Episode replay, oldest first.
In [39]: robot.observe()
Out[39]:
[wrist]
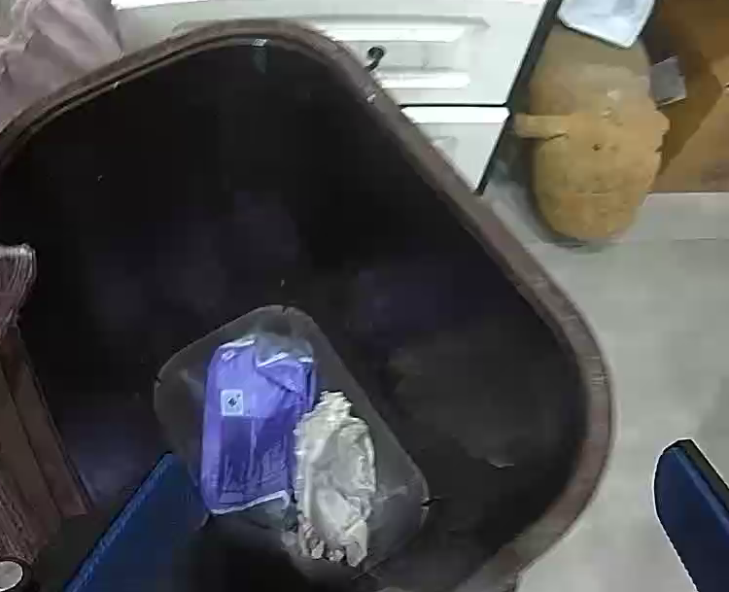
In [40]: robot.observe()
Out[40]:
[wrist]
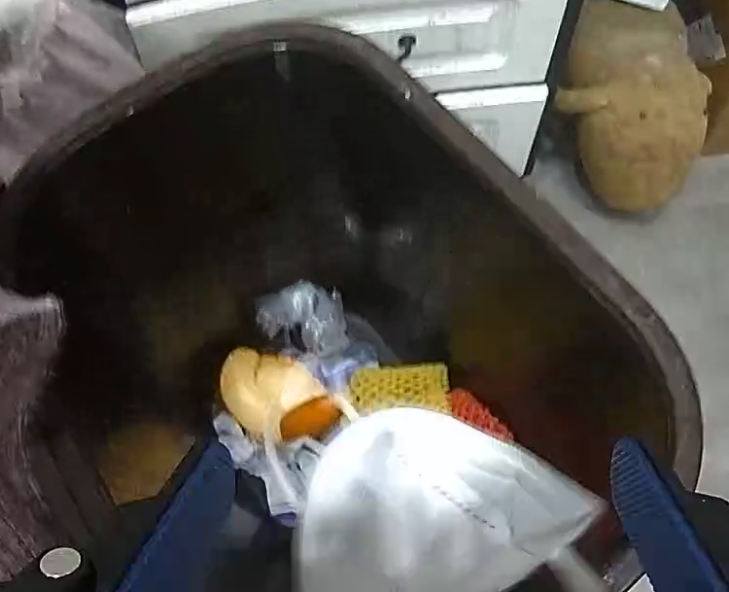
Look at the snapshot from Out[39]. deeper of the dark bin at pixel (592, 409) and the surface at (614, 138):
The surface at (614, 138)
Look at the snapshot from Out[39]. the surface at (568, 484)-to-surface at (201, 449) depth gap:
27.5 cm
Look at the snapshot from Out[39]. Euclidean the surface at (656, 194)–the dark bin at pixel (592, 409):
88.3 cm
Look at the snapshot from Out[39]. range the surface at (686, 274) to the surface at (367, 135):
79.8 cm
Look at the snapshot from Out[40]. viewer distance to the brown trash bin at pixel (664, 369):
19.4 cm
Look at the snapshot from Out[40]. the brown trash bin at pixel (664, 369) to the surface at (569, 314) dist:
5.1 cm
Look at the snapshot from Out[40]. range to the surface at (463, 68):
60.4 cm
